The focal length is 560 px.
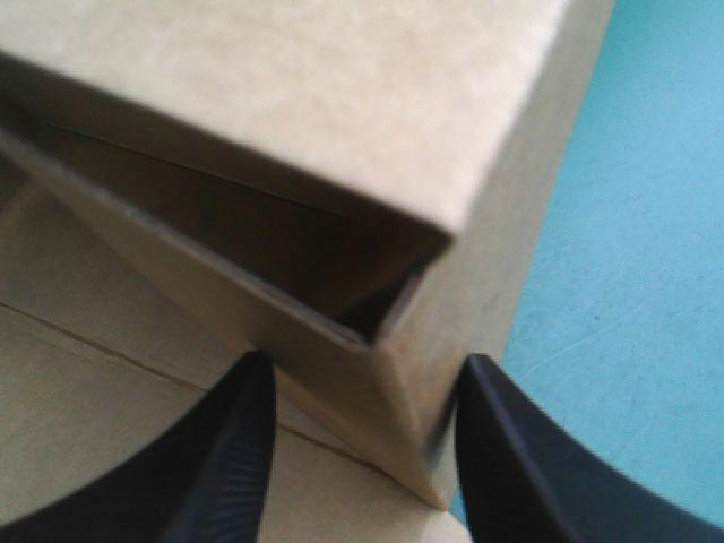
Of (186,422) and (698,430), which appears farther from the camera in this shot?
(698,430)

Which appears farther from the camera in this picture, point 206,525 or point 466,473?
point 466,473

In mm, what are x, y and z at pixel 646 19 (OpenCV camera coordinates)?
(189, -149, 372)

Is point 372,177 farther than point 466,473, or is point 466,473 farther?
point 466,473

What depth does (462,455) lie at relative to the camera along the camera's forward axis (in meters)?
0.112

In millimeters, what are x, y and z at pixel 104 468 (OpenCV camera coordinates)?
(-105, 92, 233)

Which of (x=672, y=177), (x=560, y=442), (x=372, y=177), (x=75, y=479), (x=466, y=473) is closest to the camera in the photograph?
(x=372, y=177)

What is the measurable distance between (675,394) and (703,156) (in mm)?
143

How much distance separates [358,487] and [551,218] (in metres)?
0.165

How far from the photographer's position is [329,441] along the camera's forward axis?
0.755ft

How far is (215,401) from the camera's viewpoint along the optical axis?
95mm

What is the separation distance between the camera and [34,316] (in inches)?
10.44

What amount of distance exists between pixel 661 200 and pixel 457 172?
0.917ft

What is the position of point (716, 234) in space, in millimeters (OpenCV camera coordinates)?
(181, -5, 287)

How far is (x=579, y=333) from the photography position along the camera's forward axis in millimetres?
261

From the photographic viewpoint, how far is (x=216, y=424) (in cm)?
8.7

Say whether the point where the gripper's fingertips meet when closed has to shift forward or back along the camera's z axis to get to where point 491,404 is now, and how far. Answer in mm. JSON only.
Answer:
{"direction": "back", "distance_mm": 26}

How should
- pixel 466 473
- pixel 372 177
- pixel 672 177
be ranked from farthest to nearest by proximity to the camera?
pixel 672 177
pixel 466 473
pixel 372 177

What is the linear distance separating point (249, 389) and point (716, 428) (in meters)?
0.226

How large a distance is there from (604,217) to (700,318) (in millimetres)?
65

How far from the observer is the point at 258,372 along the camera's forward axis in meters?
0.106

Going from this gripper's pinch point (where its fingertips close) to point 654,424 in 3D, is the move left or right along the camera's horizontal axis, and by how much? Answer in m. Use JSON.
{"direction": "right", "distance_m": 0.123}

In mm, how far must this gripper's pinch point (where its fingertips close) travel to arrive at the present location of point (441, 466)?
46

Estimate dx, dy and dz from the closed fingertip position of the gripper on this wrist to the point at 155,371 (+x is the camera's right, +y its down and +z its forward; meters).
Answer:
(-0.093, 0.025, 0.129)

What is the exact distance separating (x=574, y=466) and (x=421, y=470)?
6.5 centimetres

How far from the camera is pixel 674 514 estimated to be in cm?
6.6

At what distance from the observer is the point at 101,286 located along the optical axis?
0.273 meters
